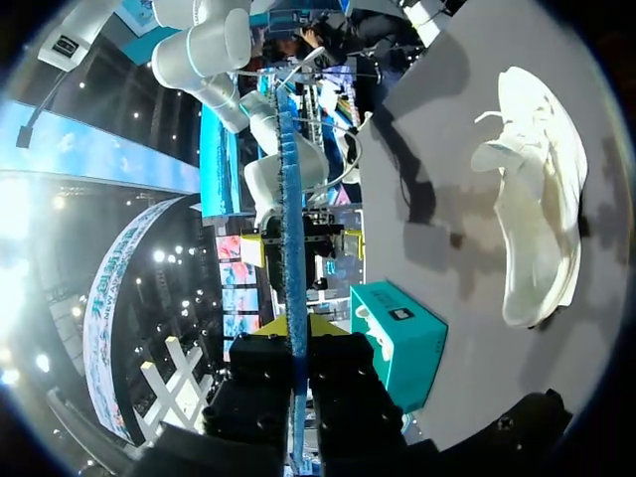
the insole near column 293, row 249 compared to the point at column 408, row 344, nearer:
the insole near column 293, row 249
